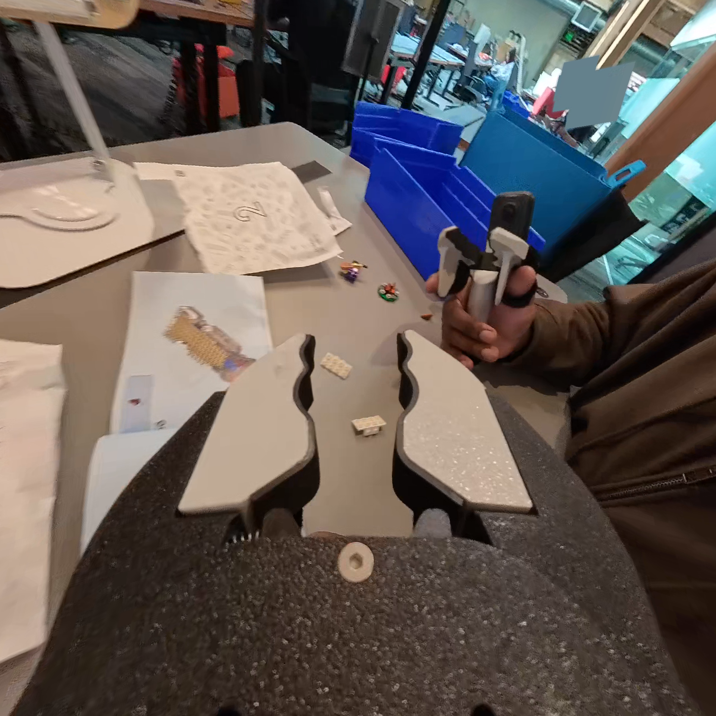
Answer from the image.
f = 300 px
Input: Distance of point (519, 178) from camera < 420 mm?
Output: no
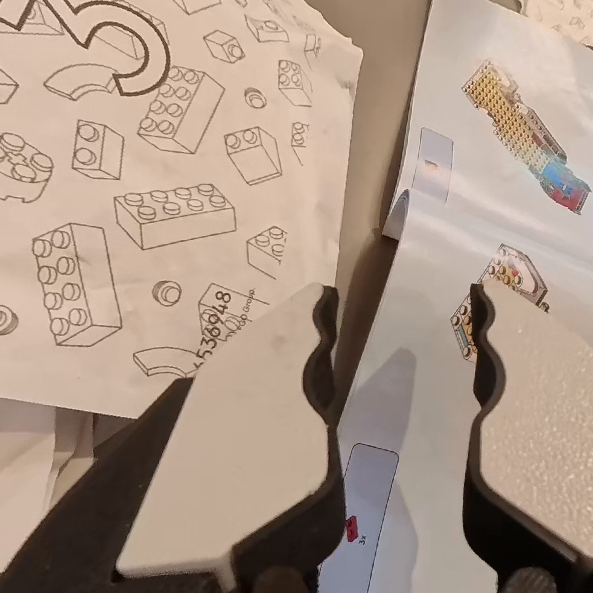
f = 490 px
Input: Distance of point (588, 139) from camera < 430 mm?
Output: yes
